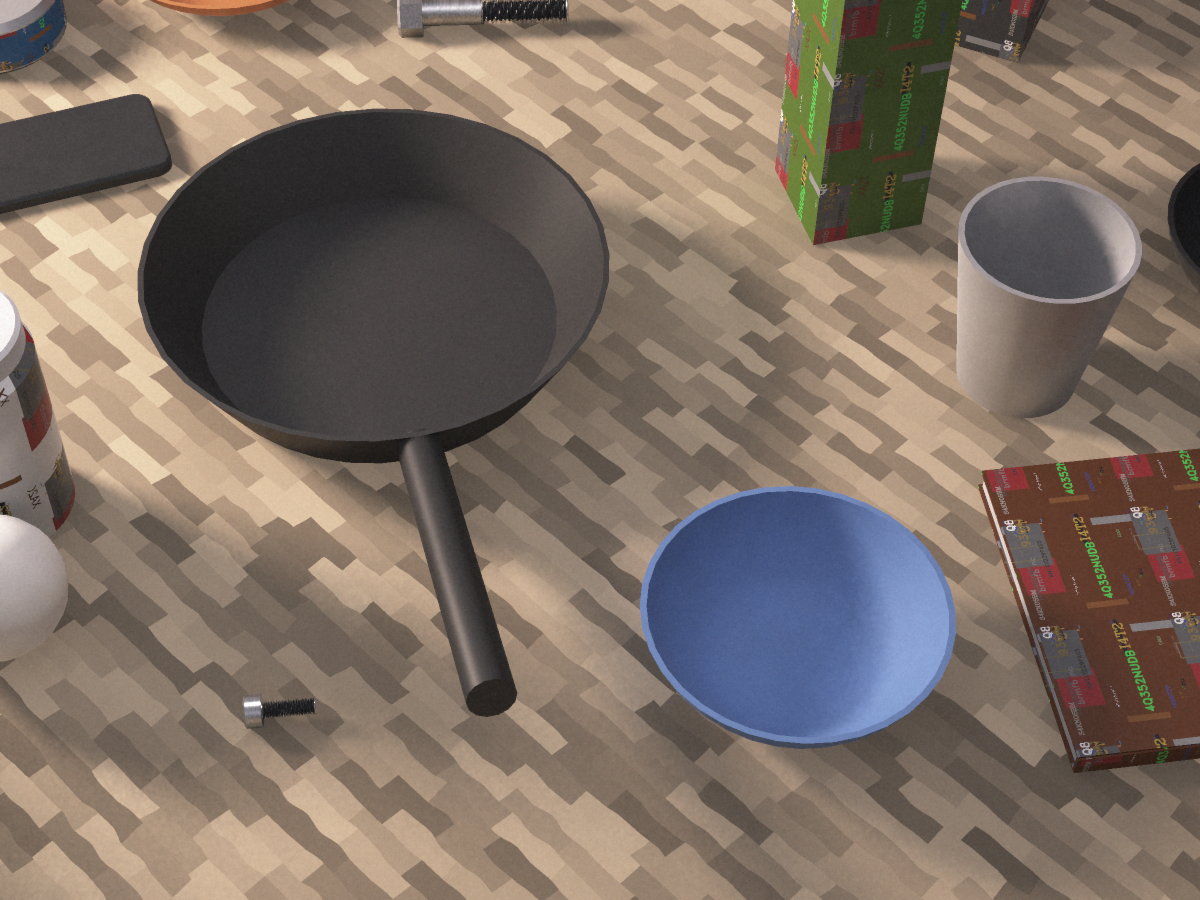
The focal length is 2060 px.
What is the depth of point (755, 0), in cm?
126.5
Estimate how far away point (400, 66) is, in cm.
122.0
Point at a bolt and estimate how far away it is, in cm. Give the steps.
Position in the image: (472, 13)
Endpoints: (397, 19), (568, 19)
Size in pixels = 568 - 397 = 171 px
Actual size ≈ 10.3 cm
Distance from the camera = focal length * actual size / size in pixels = 2060 * 10.3 / 171 = 124.1 cm
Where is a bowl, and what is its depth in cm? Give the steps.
Position in the image: (797, 616)
Endpoints: (641, 617), (955, 617)
Size in pixels = 955 - 641 = 314 px
Actual size ≈ 13.9 cm
Distance from the camera = focal length * actual size / size in pixels = 2060 * 13.9 / 314 = 91.2 cm
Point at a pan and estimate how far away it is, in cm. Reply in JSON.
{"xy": [381, 310], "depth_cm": 108.4}
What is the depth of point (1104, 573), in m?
0.970
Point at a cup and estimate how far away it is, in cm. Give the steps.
Position in the image: (1045, 259)
Endpoints: (1047, 414), (1051, 178)
Size in pixels = sqrt((1051 - 1047)^2 + (414 - 178)^2) = 236 px
Actual size ≈ 11.9 cm
Distance from the camera = focal length * actual size / size in pixels = 2060 * 11.9 / 236 = 103.9 cm
